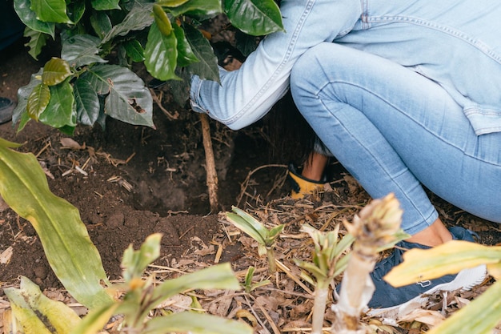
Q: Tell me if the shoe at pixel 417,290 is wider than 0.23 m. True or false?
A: False
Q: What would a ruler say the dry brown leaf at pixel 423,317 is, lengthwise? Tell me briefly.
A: At its longest, the dry brown leaf at pixel 423,317 measures roughly 0.08 m.
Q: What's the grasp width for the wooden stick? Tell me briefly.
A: The estimated width of the wooden stick is 0.02 m.
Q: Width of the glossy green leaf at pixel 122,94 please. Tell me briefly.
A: The glossy green leaf at pixel 122,94 measures 0.09 m across.
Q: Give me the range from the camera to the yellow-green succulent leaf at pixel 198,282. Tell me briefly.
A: The depth of the yellow-green succulent leaf at pixel 198,282 is 1.06 m.
